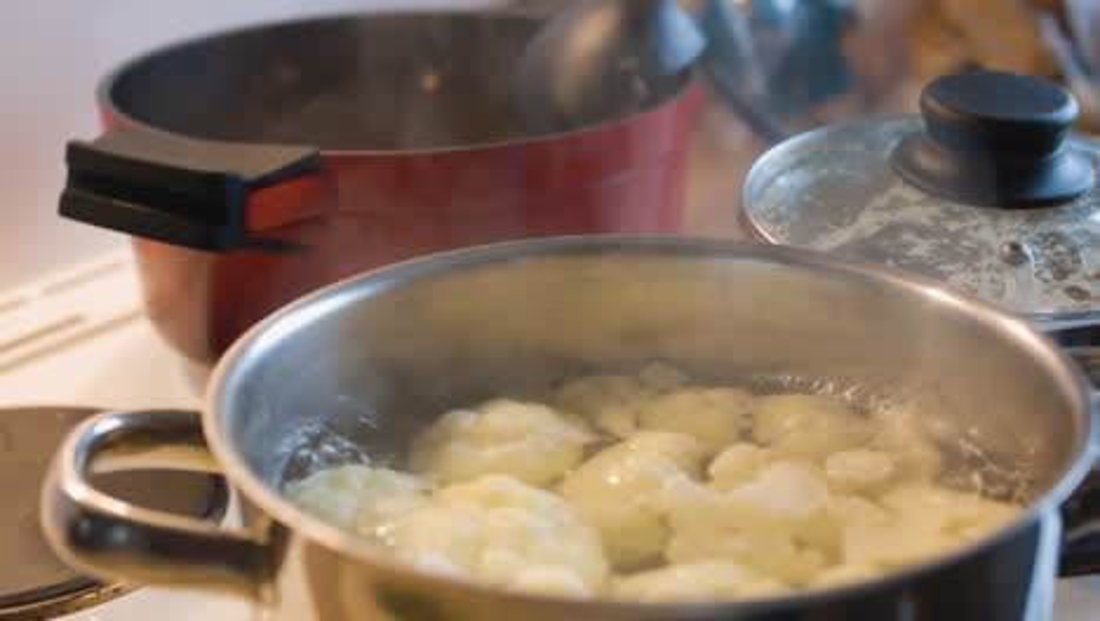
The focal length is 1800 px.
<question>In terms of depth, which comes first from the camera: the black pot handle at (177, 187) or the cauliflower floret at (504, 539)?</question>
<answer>The cauliflower floret.</answer>
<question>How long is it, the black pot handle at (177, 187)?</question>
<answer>3.4 inches.</answer>
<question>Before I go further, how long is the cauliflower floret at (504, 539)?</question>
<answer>2.3 inches.</answer>
